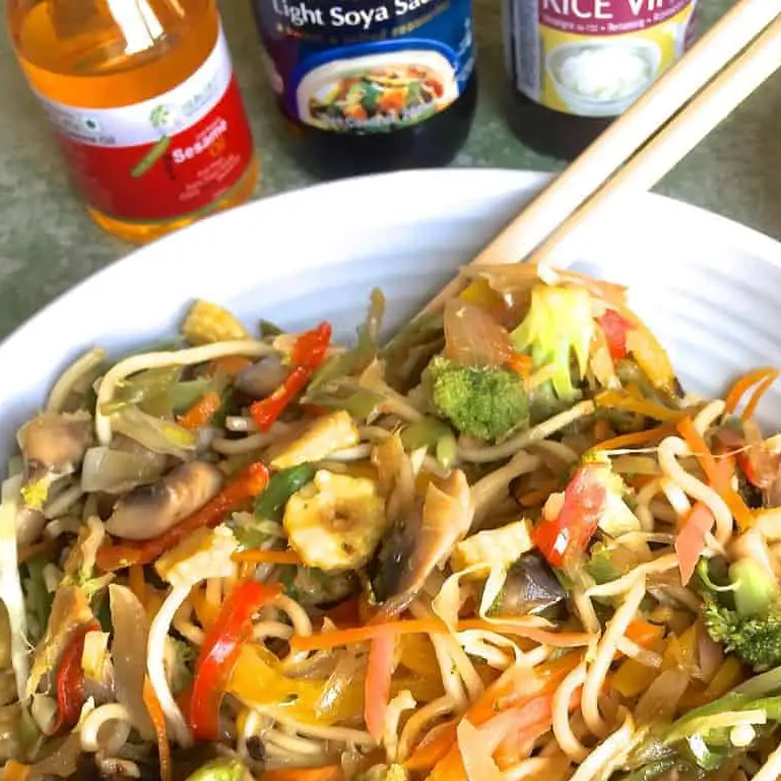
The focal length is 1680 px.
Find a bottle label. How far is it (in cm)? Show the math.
Pixel: (159, 145)
Edge pixels: (72, 172), (247, 121)
Apparent size = √((247 − 72)² + (172 − 121)²) = 182 px
Actual size ≈ 5.4 cm
Distance = focal length × actual size / apparent size = 1680 × 5.4 / 182 = 49.8 cm
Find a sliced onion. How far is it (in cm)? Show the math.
Pixel: (117, 470)
Edge pixels: (81, 472), (161, 468)
Apparent size = √((161 − 81)² + (472 − 468)²) = 80 px
Actual size ≈ 2.2 cm
Distance = focal length × actual size / apparent size = 1680 × 2.2 / 80 = 46.2 cm
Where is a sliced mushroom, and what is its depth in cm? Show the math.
Pixel: (422, 542)
Edge pixels: (381, 611), (465, 477)
Apparent size = √((465 − 381)² + (611 − 477)²) = 158 px
Actual size ≈ 4.0 cm
Distance = focal length × actual size / apparent size = 1680 × 4.0 / 158 = 42.5 cm
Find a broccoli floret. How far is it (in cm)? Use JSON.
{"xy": [754, 615], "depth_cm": 42.7}
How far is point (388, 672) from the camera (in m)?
0.419
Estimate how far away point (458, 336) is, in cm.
45.7
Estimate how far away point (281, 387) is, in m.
0.471
